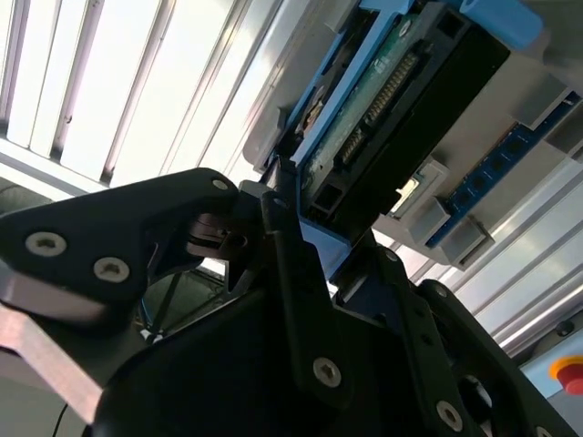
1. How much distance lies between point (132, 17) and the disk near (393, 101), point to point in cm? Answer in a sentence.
They're about 20.4 centimeters apart.
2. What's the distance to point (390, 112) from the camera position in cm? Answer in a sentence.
I'd estimate 10.5 centimeters.
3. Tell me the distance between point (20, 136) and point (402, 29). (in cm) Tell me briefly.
29.0 centimeters or so.
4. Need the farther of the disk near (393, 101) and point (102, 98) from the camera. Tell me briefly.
Point (102, 98), I'd say.
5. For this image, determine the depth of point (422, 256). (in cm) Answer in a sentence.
Its depth is about 32.5 centimeters.
